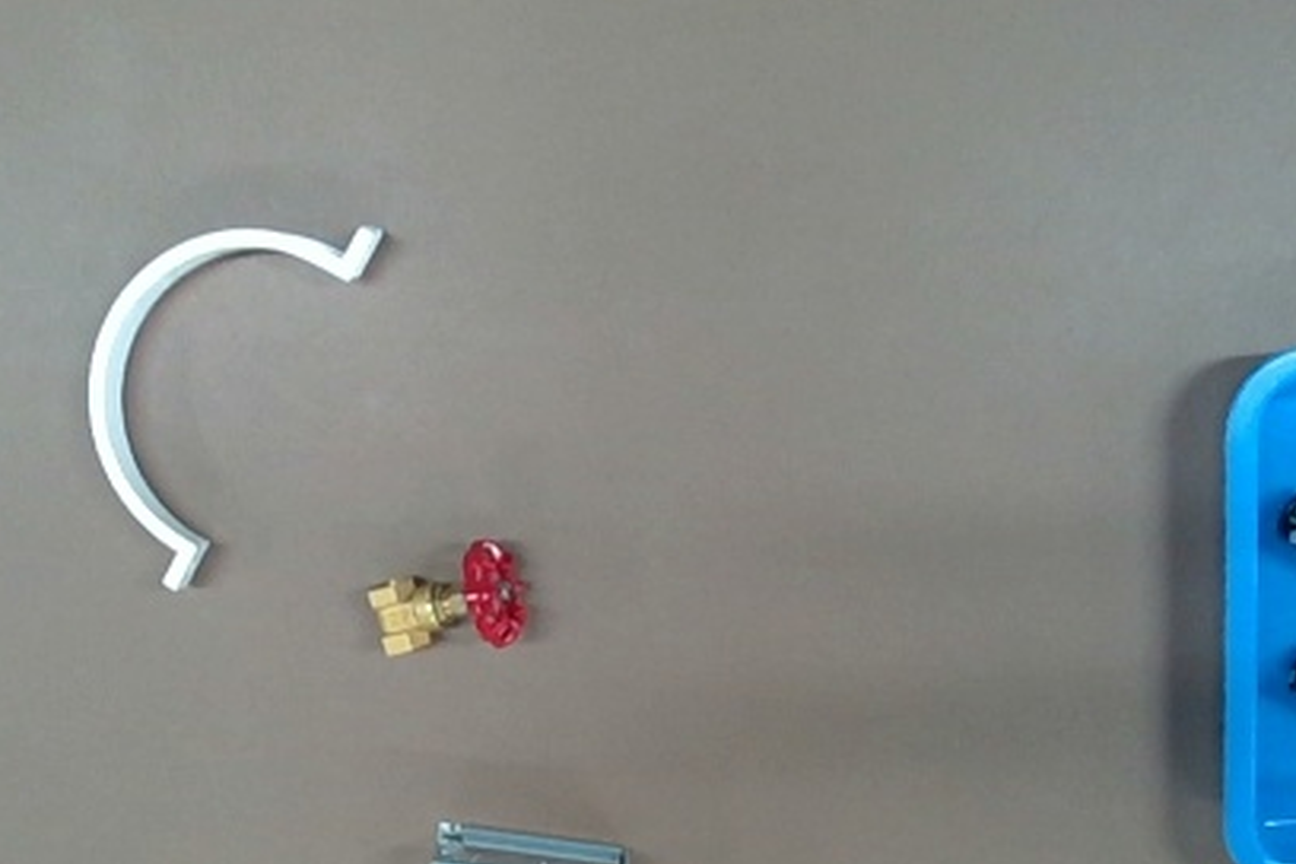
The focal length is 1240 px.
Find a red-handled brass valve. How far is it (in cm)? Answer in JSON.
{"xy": [411, 605], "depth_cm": 59.9}
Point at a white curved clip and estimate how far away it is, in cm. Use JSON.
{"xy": [135, 303], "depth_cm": 58.3}
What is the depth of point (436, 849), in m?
0.644
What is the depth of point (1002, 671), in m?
0.619
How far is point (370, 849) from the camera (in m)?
0.648
